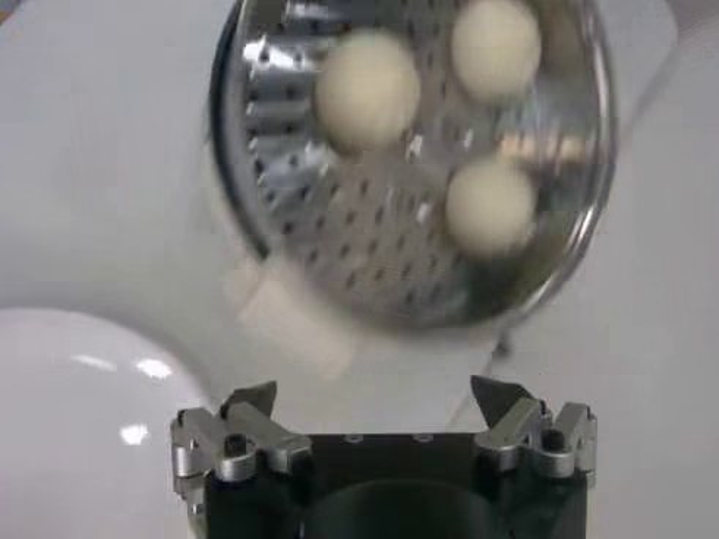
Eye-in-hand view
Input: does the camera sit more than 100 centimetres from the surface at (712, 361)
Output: No.
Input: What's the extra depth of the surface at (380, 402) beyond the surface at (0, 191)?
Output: 15.7 centimetres.
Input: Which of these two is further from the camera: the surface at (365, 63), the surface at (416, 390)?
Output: The surface at (416, 390).
